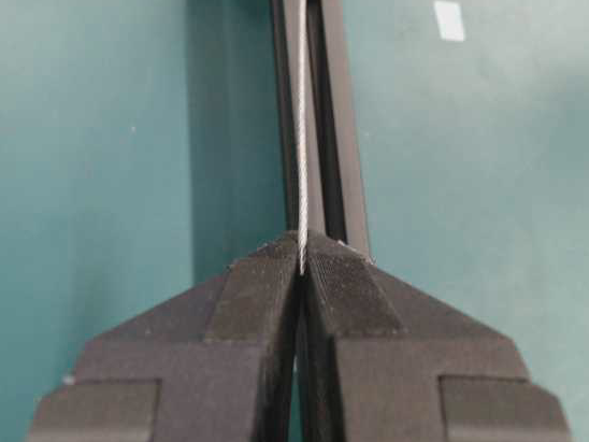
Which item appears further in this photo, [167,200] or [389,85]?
[389,85]

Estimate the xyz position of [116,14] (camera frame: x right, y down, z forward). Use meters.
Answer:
(-0.063, -0.073, 0.241)

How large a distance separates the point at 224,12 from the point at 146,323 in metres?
0.198

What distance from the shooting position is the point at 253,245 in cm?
22.4

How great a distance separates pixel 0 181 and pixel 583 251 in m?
0.204

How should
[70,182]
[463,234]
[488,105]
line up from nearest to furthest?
[70,182]
[463,234]
[488,105]

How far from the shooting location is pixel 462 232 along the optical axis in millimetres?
244

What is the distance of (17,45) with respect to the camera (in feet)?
0.748

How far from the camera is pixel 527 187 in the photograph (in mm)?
257

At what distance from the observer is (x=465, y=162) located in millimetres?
255

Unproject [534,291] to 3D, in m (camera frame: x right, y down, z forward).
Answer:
(0.041, 0.012, 0.117)

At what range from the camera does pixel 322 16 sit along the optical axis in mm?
218

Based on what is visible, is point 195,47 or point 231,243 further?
point 195,47

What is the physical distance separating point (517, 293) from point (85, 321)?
7.8 centimetres

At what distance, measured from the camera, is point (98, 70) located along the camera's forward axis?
23.2 cm

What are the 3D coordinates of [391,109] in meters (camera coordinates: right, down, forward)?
(0.036, -0.042, 0.256)

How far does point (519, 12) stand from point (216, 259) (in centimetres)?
17.0

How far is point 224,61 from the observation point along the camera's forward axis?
245 mm

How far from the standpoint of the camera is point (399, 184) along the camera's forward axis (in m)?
0.245

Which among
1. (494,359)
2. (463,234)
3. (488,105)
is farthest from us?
(488,105)

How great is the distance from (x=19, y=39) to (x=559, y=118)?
8.01 inches

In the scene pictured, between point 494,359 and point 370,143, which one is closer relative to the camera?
point 494,359

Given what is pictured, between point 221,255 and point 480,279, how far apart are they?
110 mm
